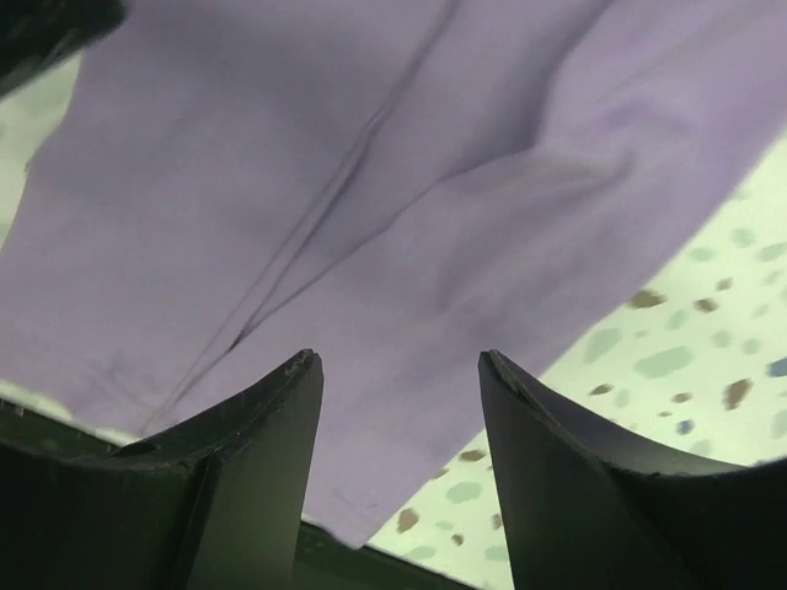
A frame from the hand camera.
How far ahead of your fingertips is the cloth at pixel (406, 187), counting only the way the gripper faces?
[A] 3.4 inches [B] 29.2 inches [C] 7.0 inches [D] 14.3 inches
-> A
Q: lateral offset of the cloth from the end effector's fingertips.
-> Right 0.1 inches.
